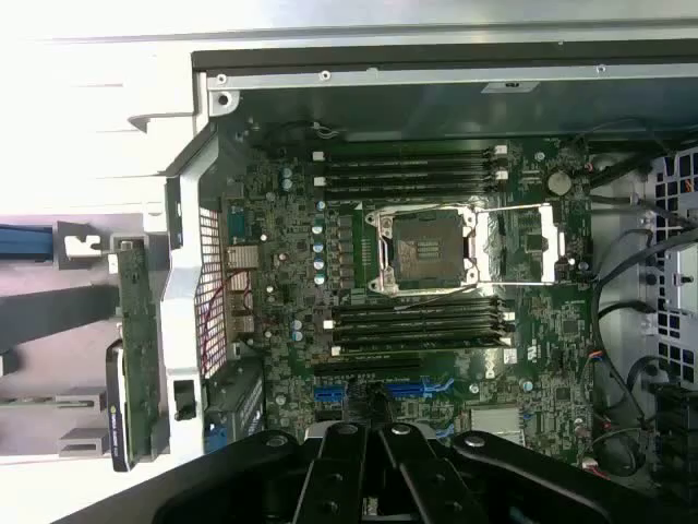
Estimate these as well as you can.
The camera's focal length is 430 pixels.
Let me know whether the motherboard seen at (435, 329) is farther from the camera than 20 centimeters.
yes

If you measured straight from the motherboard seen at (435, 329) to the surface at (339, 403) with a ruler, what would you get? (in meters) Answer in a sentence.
The 3D distance between the motherboard seen at (435, 329) and the surface at (339, 403) comes to 0.102 meters.

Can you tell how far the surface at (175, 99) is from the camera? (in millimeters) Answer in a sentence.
The surface at (175, 99) appears at a camera distance of 203 millimeters.

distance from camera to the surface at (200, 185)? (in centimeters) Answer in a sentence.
The camera sees the surface at (200, 185) at a depth of 22.3 centimeters.

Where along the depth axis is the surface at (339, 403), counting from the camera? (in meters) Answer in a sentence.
The camera sees the surface at (339, 403) at a depth of 0.361 meters.

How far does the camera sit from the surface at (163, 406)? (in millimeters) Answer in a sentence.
The z-distance from the camera to the surface at (163, 406) is 363 millimeters.

